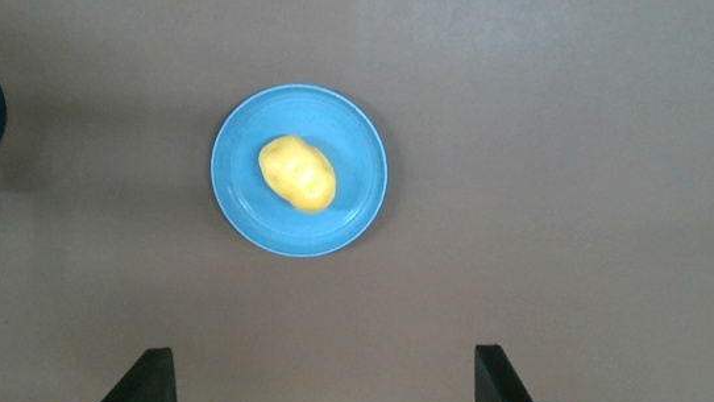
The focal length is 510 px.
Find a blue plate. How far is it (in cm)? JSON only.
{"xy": [353, 198], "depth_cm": 58.2}
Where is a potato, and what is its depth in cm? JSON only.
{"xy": [297, 172], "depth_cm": 53.5}
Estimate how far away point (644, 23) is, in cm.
54.2
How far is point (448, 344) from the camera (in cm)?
63.0
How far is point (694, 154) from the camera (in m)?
0.571
